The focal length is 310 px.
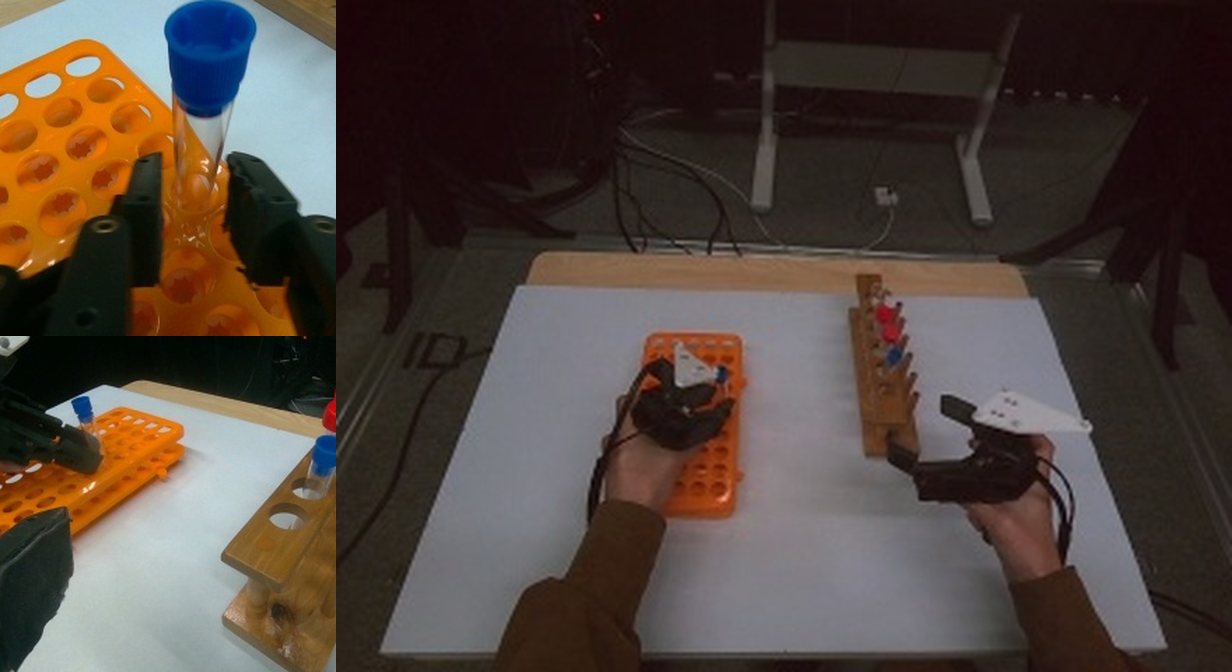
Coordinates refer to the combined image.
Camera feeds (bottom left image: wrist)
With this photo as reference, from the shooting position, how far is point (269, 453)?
37.5 centimetres

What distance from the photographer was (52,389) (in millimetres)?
1191

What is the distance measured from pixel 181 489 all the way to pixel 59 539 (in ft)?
0.88

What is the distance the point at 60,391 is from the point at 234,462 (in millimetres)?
1075

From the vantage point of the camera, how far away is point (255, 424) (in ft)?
1.42

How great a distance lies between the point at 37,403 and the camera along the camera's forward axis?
29.8 cm

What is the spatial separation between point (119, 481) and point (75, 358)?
111.2 cm

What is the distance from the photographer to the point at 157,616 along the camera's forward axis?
232mm

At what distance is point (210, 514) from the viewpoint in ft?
1.01

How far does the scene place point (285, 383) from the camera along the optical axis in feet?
5.67

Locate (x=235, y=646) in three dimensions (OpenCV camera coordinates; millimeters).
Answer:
(47, 97, 206)

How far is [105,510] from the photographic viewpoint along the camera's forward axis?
31.4 centimetres

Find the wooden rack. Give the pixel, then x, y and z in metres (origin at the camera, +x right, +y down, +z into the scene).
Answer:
[332, 539], at (0.135, 0.029, 0.243)

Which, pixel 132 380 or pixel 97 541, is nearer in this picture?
pixel 97 541

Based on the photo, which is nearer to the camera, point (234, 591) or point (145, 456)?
point (234, 591)

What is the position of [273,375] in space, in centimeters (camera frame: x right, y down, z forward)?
(56.3, -68.1, 158.7)

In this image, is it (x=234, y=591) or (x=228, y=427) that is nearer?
(x=234, y=591)

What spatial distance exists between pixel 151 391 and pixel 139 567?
47.0cm
